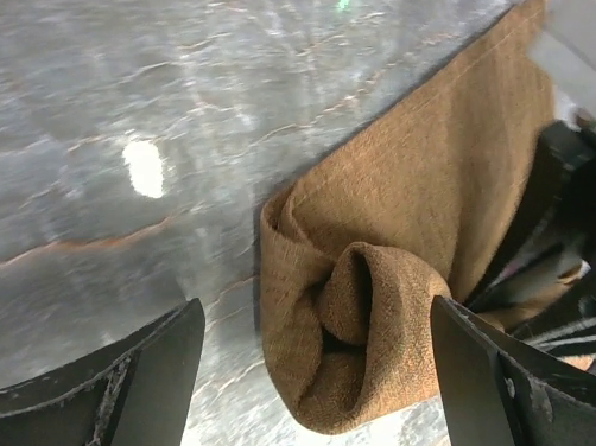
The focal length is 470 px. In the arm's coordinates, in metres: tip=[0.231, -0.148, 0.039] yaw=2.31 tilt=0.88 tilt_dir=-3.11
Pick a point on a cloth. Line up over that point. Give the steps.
Cloth: at (398, 221)
Spot straight below the gripper: (277, 291)
Offset right in the picture ≈ 0.070 m
Offset up in the picture ≈ 0.016 m
Picture right, in the arm's axes = (cos(yaw), sin(yaw)) = (cos(2.31), sin(2.31)) = (-0.674, 0.739)
Picture up, in the arm's axes = (-sin(yaw), cos(yaw)) = (-0.739, -0.674)
Move = offset right × picture right + offset up × picture up = 0.070 × (-0.674, 0.739) + 0.016 × (-0.739, -0.674) = (-0.059, 0.041) m
Target = tip + move = (0.231, -0.148) + (-0.059, 0.041) = (0.172, -0.107) m
Distance to move = √((-0.059)² + 0.041²) = 0.072 m
Already lined up (within 0.02 m)? 0.072 ≥ 0.02, so no
